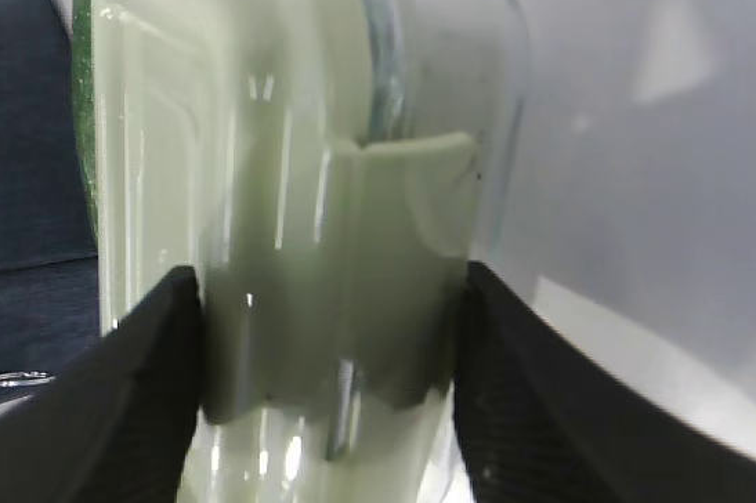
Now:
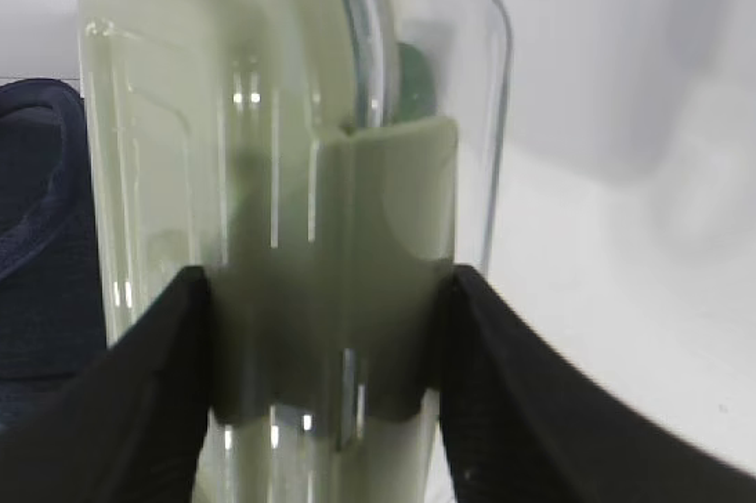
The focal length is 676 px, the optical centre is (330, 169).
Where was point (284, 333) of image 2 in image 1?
moved
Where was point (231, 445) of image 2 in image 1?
moved
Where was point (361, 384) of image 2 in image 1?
moved
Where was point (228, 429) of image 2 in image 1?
moved
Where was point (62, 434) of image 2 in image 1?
on the gripper
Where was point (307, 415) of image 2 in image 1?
moved
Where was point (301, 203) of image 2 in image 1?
moved
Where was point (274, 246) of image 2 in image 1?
moved
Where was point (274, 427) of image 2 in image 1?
moved
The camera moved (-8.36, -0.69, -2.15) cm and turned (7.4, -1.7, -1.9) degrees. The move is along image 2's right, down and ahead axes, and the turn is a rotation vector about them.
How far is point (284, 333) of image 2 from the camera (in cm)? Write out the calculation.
In image 1: it moved, so can't triangulate
Depth by eye ≈ 9.9 cm
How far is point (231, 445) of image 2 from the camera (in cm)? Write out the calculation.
In image 1: it moved, so can't triangulate
Depth by eye ≈ 11.0 cm
